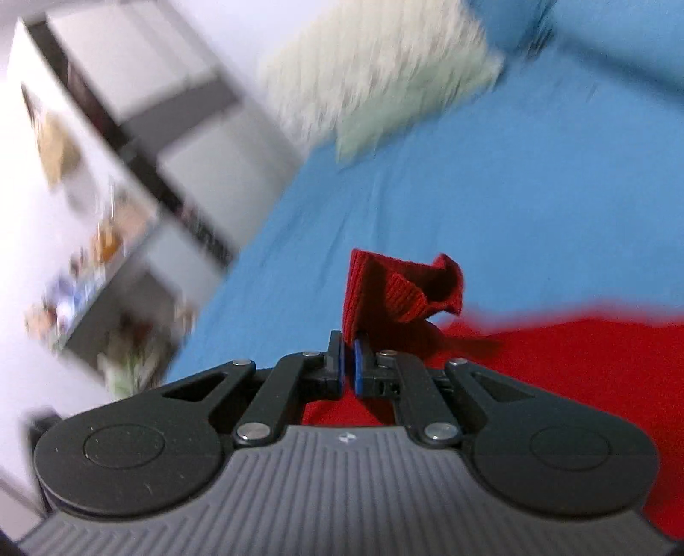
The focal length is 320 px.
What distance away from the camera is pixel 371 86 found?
119.2 centimetres

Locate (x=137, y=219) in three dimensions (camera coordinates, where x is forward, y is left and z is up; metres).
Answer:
(1.024, 0.812, 0.215)

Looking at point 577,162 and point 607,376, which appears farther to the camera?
point 577,162

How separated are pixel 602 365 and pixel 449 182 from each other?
46.2 cm

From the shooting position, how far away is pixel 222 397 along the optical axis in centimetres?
7.1

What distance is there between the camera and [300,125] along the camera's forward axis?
4.503 feet

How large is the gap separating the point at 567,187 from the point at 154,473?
0.485m

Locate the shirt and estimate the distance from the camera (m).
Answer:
[576, 355], 0.207 m

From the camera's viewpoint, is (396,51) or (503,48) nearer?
(503,48)

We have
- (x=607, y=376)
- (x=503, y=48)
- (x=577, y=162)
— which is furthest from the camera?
(x=503, y=48)

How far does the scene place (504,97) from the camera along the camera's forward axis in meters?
0.713

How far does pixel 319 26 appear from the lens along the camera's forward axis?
1.078 metres

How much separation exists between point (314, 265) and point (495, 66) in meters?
0.866

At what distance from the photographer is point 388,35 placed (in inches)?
40.95

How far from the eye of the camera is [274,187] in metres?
1.674

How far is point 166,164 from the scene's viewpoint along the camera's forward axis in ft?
3.808

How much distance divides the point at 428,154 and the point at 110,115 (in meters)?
1.332

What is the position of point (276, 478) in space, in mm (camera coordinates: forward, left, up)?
(46, 12, -36)
